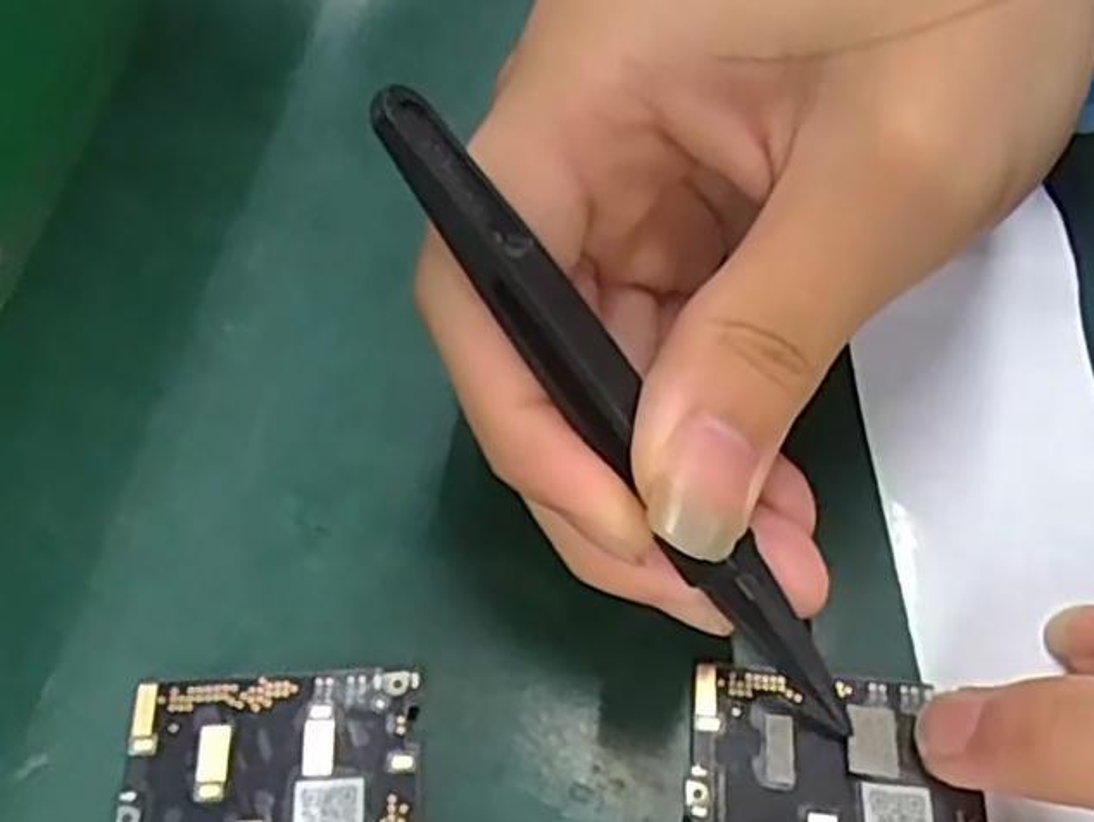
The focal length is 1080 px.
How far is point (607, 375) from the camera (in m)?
0.15
